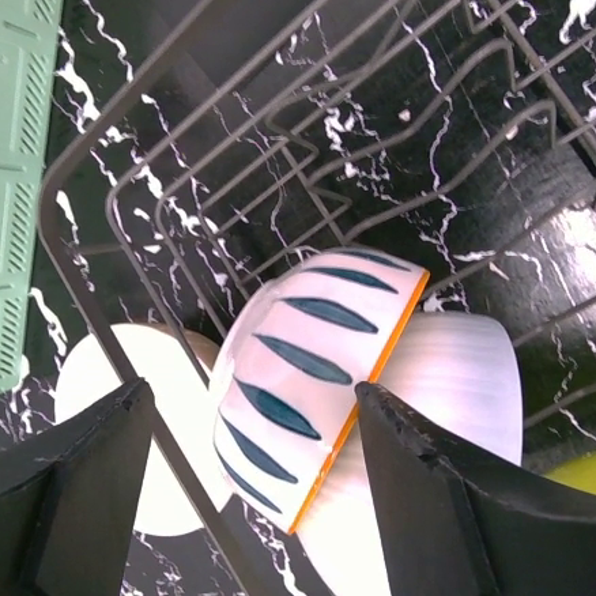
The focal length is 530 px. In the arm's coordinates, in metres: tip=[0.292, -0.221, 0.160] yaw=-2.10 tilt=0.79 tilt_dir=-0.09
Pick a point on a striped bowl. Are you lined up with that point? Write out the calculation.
Striped bowl: at (317, 357)
Where the gripper would land if lowered straight down: (265, 383)
Gap right in the picture ≈ 0.014 m
Gap up in the picture ≈ 0.008 m
Picture right, in the arm's axes = (cos(yaw), sin(yaw)) = (cos(-2.10), sin(-2.10)) = (-0.505, -0.863)
Picture up, in the arm's axes = (-sin(yaw), cos(yaw)) = (0.863, -0.505)
Move = gap right · picture right + gap up · picture up = 0.014 · (-0.505, -0.863) + 0.008 · (0.863, -0.505) = (0.000, -0.016) m
Goal = tip + move = (0.292, -0.221) + (0.000, -0.016) = (0.292, -0.237) m
Length of the move = √(0.000² + (-0.016)²) = 0.016 m
Lined up (within 0.02 m)? 0.016 < 0.02, so yes
